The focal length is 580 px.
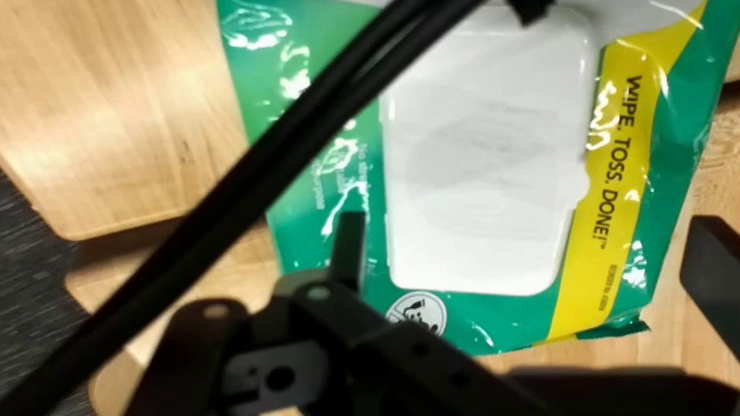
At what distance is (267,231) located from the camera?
25.8 centimetres

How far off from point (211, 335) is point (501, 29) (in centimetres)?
10.0

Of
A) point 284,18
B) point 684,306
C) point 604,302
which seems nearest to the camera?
point 284,18

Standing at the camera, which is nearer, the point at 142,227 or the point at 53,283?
the point at 142,227

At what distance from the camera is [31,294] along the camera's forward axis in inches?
62.55

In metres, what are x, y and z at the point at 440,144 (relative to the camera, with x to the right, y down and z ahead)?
(0.021, -0.019, 0.171)

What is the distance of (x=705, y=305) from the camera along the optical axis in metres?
0.145

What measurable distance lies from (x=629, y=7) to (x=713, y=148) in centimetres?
13.0

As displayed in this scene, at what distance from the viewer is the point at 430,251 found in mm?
198

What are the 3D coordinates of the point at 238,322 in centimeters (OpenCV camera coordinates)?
(-2.4, 2.1, 11.1)

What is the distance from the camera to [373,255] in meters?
0.214

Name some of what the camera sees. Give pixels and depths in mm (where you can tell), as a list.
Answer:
- white lid [486, 156]: 171 mm
- black cable [359, 76]

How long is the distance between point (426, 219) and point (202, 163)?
0.096 m

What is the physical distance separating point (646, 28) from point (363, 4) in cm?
7.8

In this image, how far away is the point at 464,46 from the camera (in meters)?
0.150

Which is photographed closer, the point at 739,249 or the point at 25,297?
the point at 739,249

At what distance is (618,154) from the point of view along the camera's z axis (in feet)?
0.594

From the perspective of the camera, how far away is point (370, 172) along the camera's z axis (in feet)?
0.619
